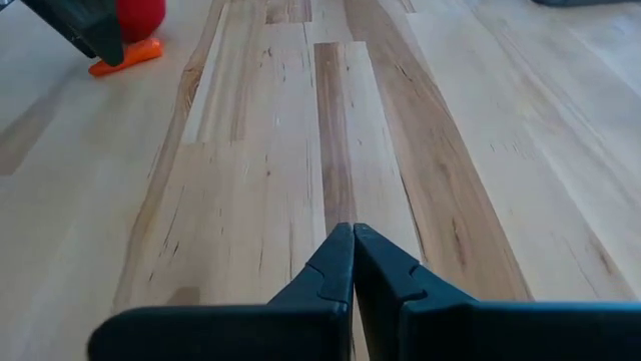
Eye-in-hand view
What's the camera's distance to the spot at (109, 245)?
15.9 centimeters, roughly.
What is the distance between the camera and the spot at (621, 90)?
Roughly 22.7 centimeters from the viewpoint.
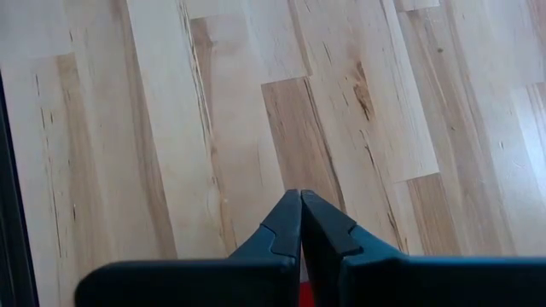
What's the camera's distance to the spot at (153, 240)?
20.1 centimeters, roughly.
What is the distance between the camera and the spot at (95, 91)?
Roughly 20.6 centimeters from the viewpoint.
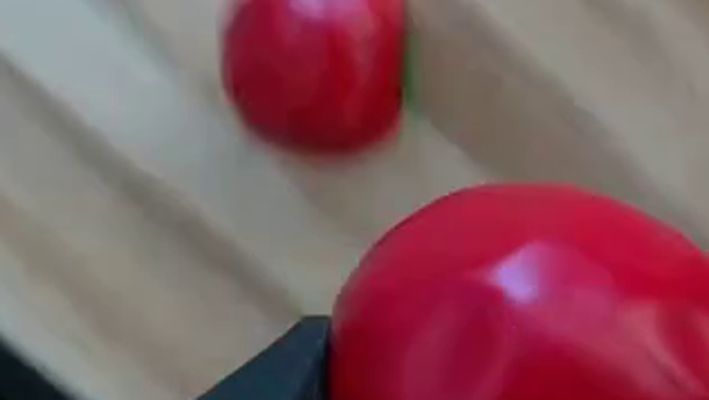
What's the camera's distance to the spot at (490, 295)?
7.8 centimeters, roughly.
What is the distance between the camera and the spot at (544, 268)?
Roughly 7.9 centimeters from the viewpoint.
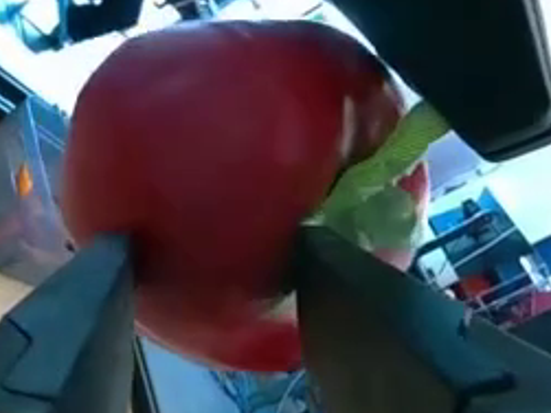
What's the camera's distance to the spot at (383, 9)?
10.5 centimeters, roughly.
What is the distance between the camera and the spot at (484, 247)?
Roughly 372.6 centimeters from the viewpoint.
